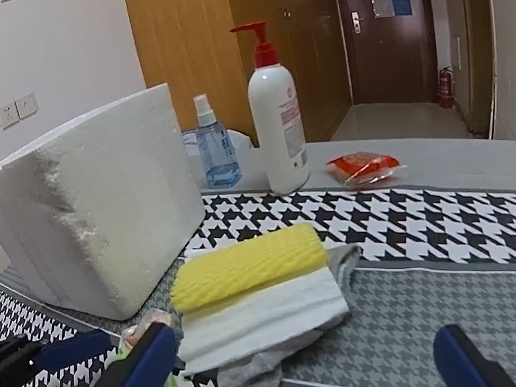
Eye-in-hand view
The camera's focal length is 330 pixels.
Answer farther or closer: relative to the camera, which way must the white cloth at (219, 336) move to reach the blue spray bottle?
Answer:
Farther
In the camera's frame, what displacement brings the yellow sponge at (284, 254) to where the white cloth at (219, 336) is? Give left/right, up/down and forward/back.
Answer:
4.1 cm to the left, 5.2 cm down, 2.7 cm back
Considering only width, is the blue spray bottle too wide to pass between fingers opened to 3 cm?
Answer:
Yes
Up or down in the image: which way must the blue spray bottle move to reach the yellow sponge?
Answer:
Down
